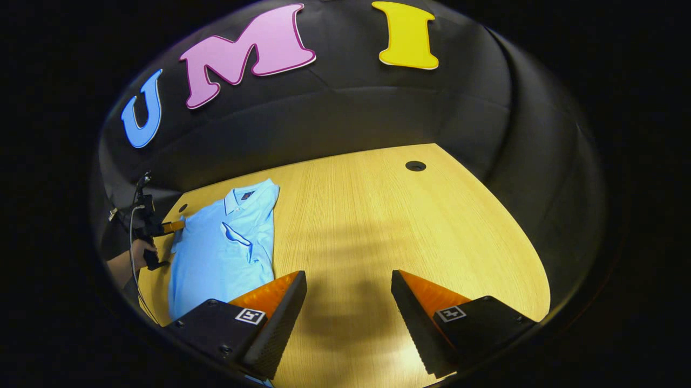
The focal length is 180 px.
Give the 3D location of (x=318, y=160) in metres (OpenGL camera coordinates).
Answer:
(-0.085, 0.134, -0.515)

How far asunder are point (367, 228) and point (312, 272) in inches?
4.71

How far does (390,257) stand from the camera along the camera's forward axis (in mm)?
229

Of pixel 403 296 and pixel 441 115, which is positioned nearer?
pixel 403 296

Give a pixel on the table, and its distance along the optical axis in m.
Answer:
(389, 215), 0.292 m

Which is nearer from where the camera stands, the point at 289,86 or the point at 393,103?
the point at 289,86

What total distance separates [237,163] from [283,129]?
218mm

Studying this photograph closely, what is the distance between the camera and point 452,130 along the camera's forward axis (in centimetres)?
43.0

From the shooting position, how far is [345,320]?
0.561ft

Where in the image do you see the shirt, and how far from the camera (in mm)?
[221, 258], 269 mm

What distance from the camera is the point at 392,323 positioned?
15.7 cm

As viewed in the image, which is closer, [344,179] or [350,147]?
[344,179]

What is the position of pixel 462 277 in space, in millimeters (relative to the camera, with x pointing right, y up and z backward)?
(162, -126, -178)

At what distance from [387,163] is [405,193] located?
0.470 ft

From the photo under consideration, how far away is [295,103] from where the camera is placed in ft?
1.160

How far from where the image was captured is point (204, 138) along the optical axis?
1.172 feet

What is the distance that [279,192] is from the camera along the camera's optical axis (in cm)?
42.2

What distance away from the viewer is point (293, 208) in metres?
0.359

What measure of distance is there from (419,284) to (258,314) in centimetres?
11.0
